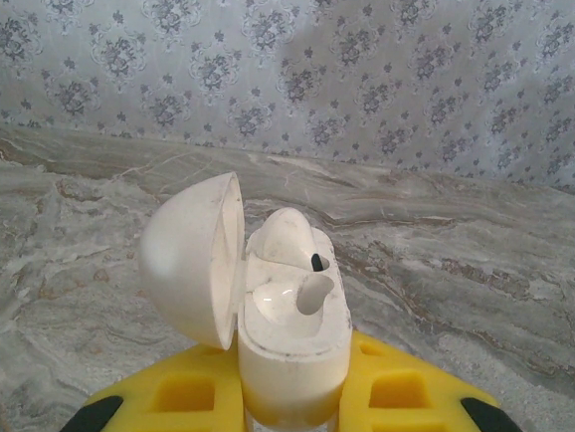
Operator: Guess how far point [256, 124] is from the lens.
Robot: 22.3 in
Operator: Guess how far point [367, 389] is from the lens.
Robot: 2.6 in
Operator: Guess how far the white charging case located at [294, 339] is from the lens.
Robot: 2.6 in
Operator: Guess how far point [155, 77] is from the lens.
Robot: 19.6 in
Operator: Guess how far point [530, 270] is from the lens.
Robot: 20.5 in
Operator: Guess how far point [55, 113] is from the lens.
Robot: 20.1 in
